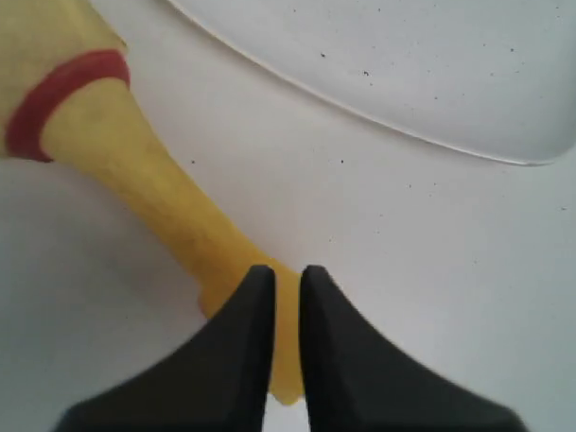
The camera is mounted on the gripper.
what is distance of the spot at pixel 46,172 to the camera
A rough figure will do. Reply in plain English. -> Along the camera's viewing axis, the spot at pixel 46,172 is 0.20m out.
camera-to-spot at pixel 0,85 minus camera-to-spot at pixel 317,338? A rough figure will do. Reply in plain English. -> The camera's distance to the spot at pixel 0,85 is greater than its distance to the spot at pixel 317,338 by 0.07m.
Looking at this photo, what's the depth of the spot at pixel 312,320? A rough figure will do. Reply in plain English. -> The spot at pixel 312,320 is at a depth of 0.09m.
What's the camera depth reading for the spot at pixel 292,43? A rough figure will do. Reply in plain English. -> The depth of the spot at pixel 292,43 is 0.22m.
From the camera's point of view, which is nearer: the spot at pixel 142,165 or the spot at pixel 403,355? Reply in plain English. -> In the comparison between the spot at pixel 142,165 and the spot at pixel 403,355, the closer to the camera is the spot at pixel 403,355.
